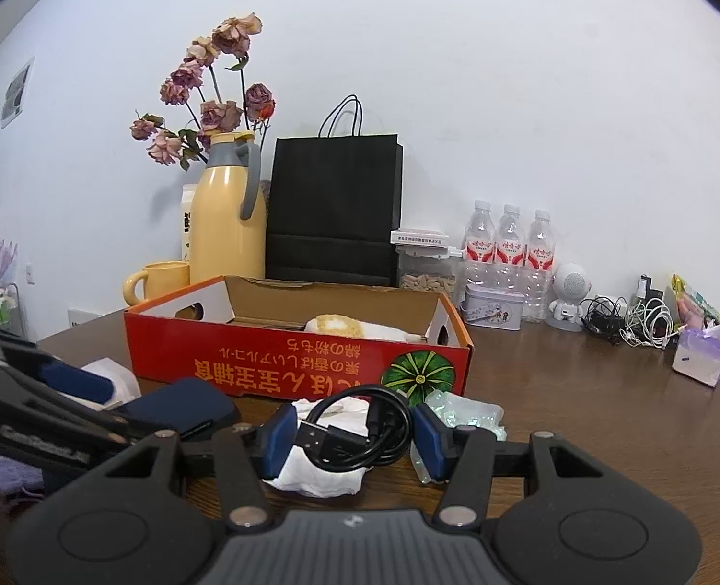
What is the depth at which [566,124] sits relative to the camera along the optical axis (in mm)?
615

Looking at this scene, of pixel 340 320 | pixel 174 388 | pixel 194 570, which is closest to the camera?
pixel 194 570

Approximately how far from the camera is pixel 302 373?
0.285 m

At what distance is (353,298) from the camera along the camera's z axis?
0.501 m

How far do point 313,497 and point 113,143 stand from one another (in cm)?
120.6

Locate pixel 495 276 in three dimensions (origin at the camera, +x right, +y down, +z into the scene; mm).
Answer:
(265, -35, 662)

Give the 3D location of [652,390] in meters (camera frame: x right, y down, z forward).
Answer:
(0.403, 0.120, 0.352)

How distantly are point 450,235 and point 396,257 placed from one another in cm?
14.8

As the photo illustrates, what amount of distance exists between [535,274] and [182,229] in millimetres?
707

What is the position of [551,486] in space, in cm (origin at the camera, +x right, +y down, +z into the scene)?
(4.0, 3.9, 5.8)

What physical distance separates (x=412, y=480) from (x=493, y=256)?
53.9 centimetres

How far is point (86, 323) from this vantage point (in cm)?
46.6

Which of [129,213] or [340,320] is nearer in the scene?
[340,320]

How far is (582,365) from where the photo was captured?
1.439 feet

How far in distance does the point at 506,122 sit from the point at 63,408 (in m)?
0.804

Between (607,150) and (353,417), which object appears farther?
(607,150)

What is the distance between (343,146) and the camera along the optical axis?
634 mm

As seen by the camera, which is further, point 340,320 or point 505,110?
point 505,110

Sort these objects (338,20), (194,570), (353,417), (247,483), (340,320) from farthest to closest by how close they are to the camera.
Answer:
1. (338,20)
2. (340,320)
3. (353,417)
4. (247,483)
5. (194,570)

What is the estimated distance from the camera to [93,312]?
1013 mm

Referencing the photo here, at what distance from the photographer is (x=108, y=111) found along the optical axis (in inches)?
34.06

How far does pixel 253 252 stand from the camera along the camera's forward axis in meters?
0.589

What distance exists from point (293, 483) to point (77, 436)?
0.403 ft
